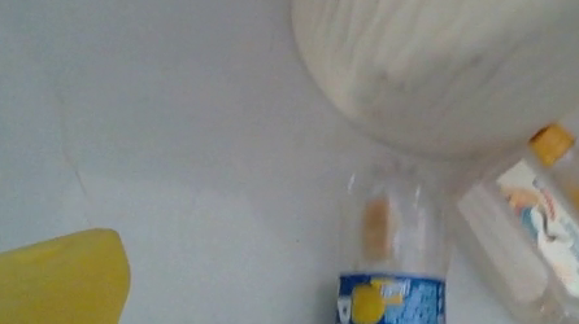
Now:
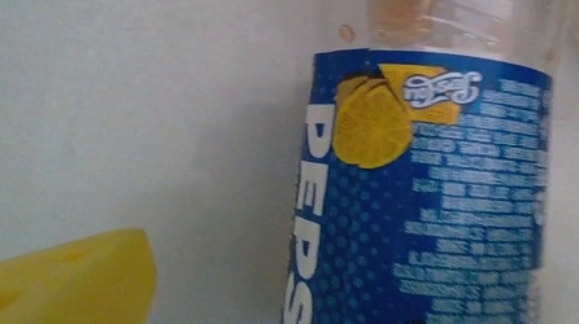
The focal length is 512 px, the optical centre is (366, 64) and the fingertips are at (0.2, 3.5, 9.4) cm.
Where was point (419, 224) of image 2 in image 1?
out of view
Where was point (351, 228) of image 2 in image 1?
out of view
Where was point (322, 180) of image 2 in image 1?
out of view
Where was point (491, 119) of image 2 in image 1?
[415, 302]
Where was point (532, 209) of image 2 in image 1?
out of view
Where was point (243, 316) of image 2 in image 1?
out of view
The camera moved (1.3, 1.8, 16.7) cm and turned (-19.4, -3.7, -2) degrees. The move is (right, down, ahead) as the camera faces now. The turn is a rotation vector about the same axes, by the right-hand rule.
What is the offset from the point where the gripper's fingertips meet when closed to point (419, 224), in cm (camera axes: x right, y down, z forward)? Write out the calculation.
Match in image 1: out of view, so can't triangulate
Depth ≈ 9.2 cm
Right of the camera = (x − centre x) × depth ÷ focal length = (419 − 366) × 9.2 ÷ 512 = 1.0 cm
Down from the camera = (y − centre y) × depth ÷ focal length = (224 − 64) × 9.2 ÷ 512 = 2.9 cm
From the fingertips = (right, down, depth) − fingertips = (1.0, 2.9, 9.2) − (0.2, 3.5, 9.4) = (0.8, -0.6, -0.2) cm
Between the fingers? yes
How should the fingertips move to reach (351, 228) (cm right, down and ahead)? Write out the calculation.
Match in image 1: out of view, so can't triangulate
Depth ≈ 9.6 cm
Right of the camera = (x − centre x) × depth ÷ focal length = (351 − 366) × 9.6 ÷ 512 = -0.3 cm
Down from the camera = (y − centre y) × depth ÷ focal length = (228 − 64) × 9.6 ÷ 512 = 3.1 cm
From the fingertips = (right, down, depth) − fingertips = (-0.3, 3.1, 9.6) − (0.2, 3.5, 9.4) = (-0.5, -0.4, 0.2) cm
Between the fingers? yes
